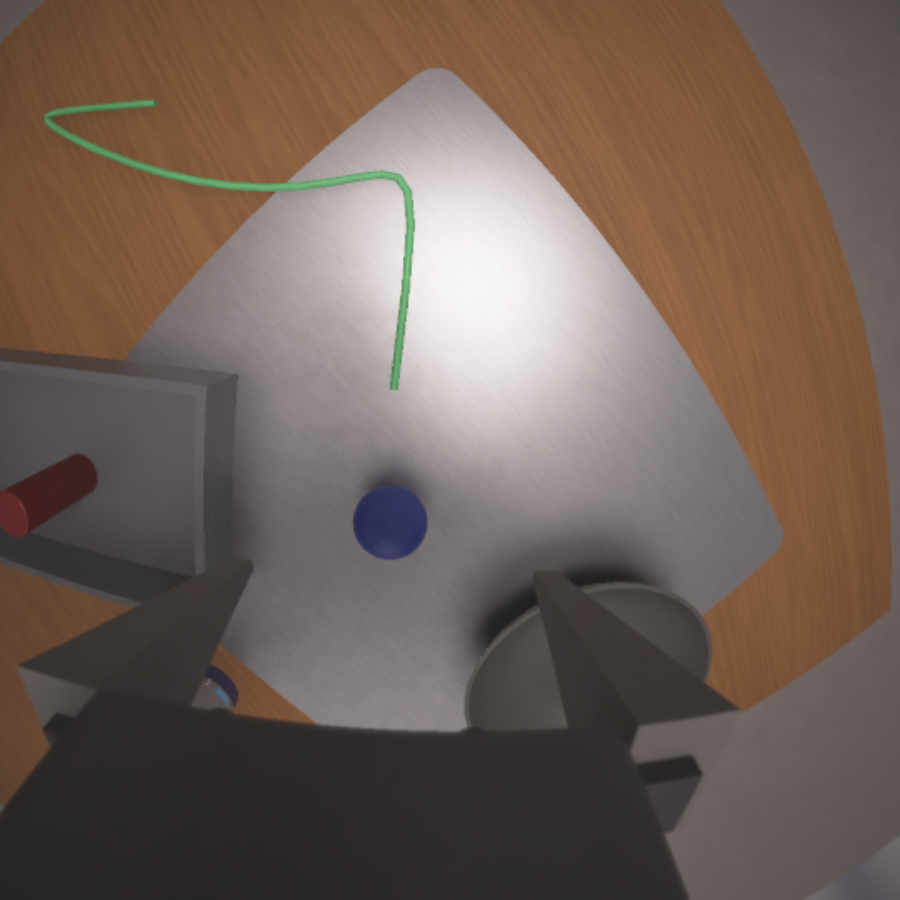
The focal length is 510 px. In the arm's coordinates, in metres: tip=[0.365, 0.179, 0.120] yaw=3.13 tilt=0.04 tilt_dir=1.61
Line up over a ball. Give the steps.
Ball: pixel (390, 522)
Going straight down, the gripper lands at: (409, 443)
Gap right in the picture: about -0.009 m
Gap up in the picture: about -0.032 m
Picture right, in the arm's axes = (cos(yaw), sin(yaw)) = (cos(3.13), sin(3.13)) = (-1.000, 0.012)
Picture up, in the arm's axes = (-sin(yaw), cos(yaw)) = (-0.012, -1.000)
Move = gap right * picture right + gap up * picture up = -0.009 * (-1.000, 0.012) + (-0.032) * (-0.012, -1.000) = (0.009, 0.032) m
Target = tip + move = (0.365, 0.179) + (0.009, 0.032) = (0.374, 0.211) m
Length of the move = sqrt(0.009^2 + 0.032^2) = 0.033 m
Already lined up (within 0.02 m)? 0.033 >= 0.02, so no
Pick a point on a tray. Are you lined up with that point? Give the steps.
Tray: pixel (124, 447)
Going straight down, the gripper lands at: (409, 443)
Gap right in the picture: about -0.190 m
Gap up in the picture: about -0.006 m
Picture right, in the arm's axes = (cos(yaw), sin(yaw)) = (cos(3.13), sin(3.13)) = (-1.000, 0.012)
Picture up, in the arm's axes = (-sin(yaw), cos(yaw)) = (-0.012, -1.000)
Move = gap right * picture right + gap up * picture up = -0.190 * (-1.000, 0.012) + (-0.006) * (-0.012, -1.000) = (0.190, 0.004) m
Target = tip + move = (0.365, 0.179) + (0.190, 0.004) = (0.555, 0.183) m
Length of the move = sqrt(0.190^2 + 0.004^2) = 0.190 m
Lined up (within 0.02 m)? 0.190 >= 0.02, so no
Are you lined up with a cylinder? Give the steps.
Cylinder: pixel (45, 494)
Going straight down, the gripper lands at: (409, 443)
Gap right in the picture: about -0.218 m
Gap up in the picture: about -0.021 m
Picture right, in the arm's axes = (cos(yaw), sin(yaw)) = (cos(3.13), sin(3.13)) = (-1.000, 0.012)
Picture up, in the arm's axes = (-sin(yaw), cos(yaw)) = (-0.012, -1.000)
Move = gap right * picture right + gap up * picture up = -0.218 * (-1.000, 0.012) + (-0.021) * (-0.012, -1.000) = (0.218, 0.018) m
Target = tip + move = (0.365, 0.179) + (0.218, 0.018) = (0.583, 0.197) m
Length of the move = sqrt(0.218^2 + 0.018^2) = 0.219 m
Lined up (within 0.02 m)? 0.219 >= 0.02, so no
